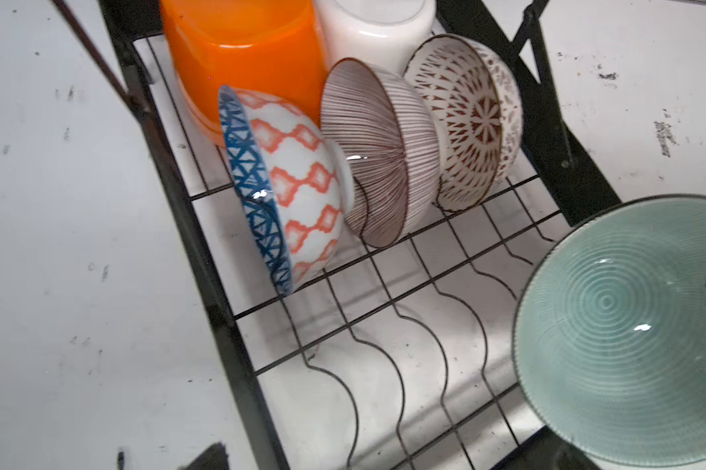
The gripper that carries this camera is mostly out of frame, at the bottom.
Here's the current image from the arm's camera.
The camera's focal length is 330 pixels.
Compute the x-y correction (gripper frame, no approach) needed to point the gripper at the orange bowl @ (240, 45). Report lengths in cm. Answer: Shift 8.4 centimeters left and 10.9 centimeters up.
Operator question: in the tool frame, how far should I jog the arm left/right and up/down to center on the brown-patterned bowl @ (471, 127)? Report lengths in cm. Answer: Shift 7.1 centimeters right and 6.1 centimeters up.
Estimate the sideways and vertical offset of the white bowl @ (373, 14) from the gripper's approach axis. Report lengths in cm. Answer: The gripper should go 0.8 centimeters left and 13.5 centimeters up.
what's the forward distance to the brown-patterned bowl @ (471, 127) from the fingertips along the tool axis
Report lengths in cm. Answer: Approx. 23.3 centimeters.
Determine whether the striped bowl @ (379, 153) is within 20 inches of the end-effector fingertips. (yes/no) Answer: Yes
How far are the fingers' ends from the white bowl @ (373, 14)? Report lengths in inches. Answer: Estimated at 11.0 inches.
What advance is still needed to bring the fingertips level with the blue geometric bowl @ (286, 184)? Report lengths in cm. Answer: The blue geometric bowl @ (286, 184): 9.8 centimeters.
